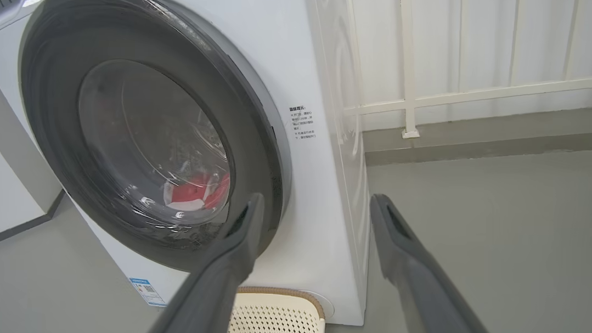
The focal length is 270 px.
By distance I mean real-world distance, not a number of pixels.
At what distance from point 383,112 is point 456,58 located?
1.286 ft

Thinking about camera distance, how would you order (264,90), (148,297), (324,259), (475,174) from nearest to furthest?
(264,90) → (324,259) → (148,297) → (475,174)

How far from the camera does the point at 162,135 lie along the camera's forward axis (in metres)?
0.56

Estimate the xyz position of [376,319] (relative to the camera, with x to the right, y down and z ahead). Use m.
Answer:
(0.183, 0.349, 0.590)

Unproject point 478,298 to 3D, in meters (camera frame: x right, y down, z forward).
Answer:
(0.413, 0.299, 0.572)

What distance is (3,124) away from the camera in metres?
1.53

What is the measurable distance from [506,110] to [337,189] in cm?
127.5

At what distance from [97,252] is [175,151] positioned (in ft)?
2.94

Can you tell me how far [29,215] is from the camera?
1.57m

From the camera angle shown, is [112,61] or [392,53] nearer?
[112,61]

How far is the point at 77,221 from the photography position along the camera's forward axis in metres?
1.47

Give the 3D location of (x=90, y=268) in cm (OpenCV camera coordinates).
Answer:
(-80.3, 39.8, 104.0)

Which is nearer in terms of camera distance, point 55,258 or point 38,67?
point 38,67

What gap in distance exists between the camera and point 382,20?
1.23m

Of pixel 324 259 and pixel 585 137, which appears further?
pixel 585 137

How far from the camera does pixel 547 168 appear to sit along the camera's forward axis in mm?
933

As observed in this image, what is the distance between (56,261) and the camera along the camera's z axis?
114.3 centimetres

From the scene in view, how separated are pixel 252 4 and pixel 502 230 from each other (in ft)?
2.77

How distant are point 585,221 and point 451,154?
512mm

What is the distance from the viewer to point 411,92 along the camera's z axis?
1229 millimetres

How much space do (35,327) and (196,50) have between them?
1.07m

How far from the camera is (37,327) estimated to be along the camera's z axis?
2.661ft

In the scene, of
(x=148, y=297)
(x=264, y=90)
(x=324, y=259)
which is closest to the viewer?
(x=264, y=90)
